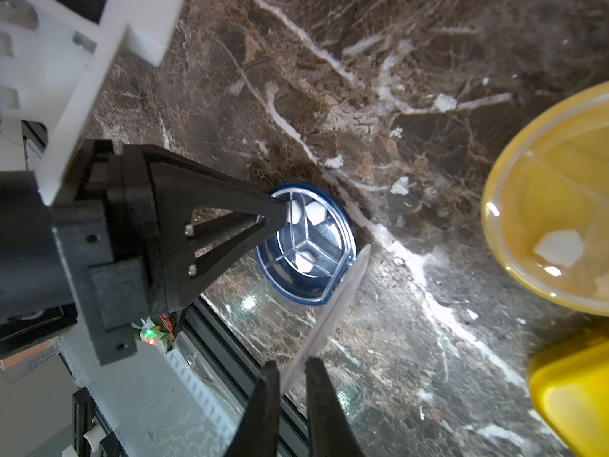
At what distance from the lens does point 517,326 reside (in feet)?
0.42

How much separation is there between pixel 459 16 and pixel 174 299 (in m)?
0.17

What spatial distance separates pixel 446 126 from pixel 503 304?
0.09 meters

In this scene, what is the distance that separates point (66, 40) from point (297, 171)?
0.12 meters

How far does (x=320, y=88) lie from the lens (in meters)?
0.15

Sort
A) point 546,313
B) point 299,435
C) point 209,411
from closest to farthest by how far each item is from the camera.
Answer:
point 546,313
point 299,435
point 209,411

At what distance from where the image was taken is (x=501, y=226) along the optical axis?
10.7cm

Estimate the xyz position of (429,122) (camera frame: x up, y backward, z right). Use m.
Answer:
(0.047, -0.125, 0.059)

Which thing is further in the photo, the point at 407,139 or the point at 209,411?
the point at 209,411

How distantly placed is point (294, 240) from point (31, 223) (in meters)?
0.13

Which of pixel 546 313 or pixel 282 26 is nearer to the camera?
pixel 546 313

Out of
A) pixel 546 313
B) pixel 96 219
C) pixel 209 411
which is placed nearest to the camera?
pixel 96 219

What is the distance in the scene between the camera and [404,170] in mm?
135

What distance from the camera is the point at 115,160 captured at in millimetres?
115

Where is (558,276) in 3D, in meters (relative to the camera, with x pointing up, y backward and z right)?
(-0.018, -0.105, 0.099)

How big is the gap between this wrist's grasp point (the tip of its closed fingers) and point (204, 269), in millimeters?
68

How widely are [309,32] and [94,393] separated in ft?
2.40

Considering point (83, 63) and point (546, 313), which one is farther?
point (546, 313)

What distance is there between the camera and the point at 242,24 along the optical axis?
0.16m

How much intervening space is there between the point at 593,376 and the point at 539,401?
22mm

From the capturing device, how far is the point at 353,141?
0.14m

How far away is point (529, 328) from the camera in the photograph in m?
0.13

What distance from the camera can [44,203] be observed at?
0.304ft

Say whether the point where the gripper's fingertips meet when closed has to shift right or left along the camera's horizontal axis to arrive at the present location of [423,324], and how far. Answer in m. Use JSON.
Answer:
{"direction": "right", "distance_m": 0.072}

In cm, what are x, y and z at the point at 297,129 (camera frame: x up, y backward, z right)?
(5.7, -15.8, -0.5)

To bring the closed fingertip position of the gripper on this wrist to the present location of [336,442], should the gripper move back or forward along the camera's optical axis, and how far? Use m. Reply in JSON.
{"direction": "back", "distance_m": 0.035}

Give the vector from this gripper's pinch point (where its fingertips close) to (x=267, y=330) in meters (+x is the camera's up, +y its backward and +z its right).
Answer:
(-0.031, -0.121, -0.028)
